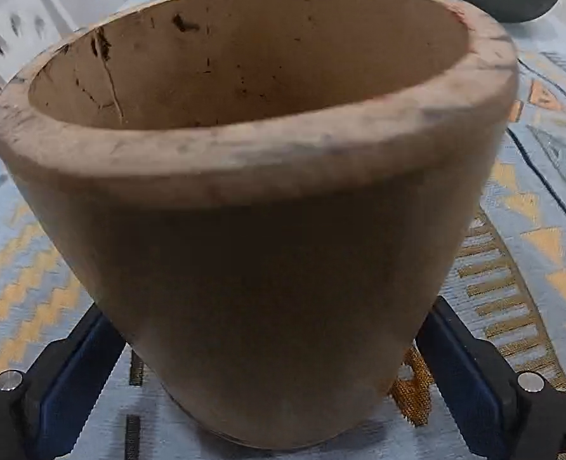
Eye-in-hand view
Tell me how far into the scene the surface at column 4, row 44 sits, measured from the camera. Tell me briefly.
It's about 14.6 inches away.

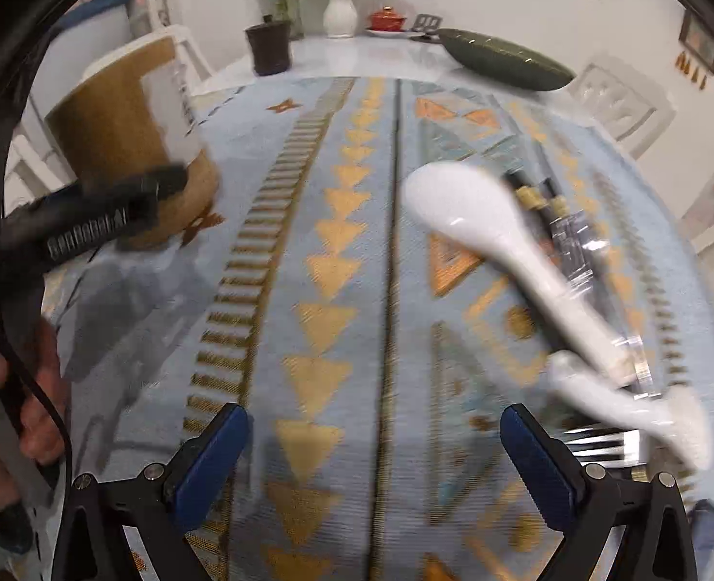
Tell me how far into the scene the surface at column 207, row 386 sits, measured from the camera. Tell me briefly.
It's about 4.5 inches away.

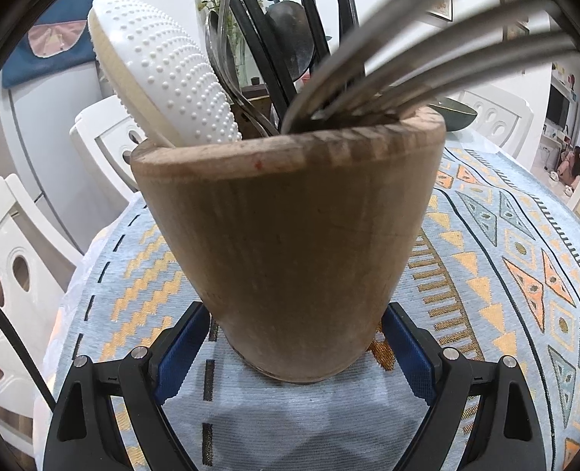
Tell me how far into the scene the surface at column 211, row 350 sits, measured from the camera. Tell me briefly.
It's about 5.0 inches away.

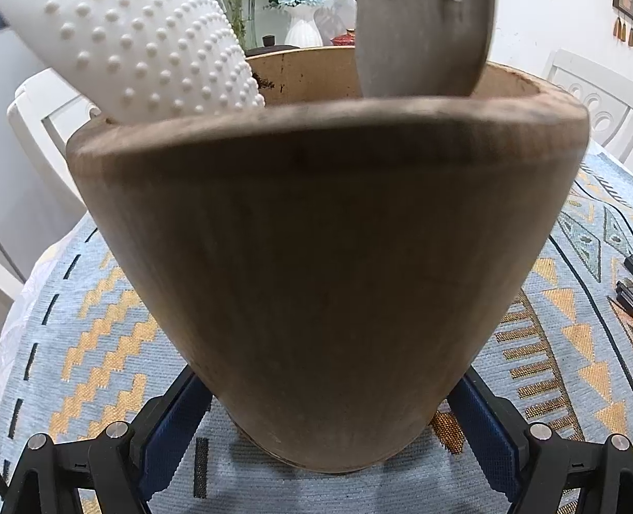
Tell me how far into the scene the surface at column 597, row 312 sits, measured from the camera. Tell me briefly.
It's about 5.7 inches away.

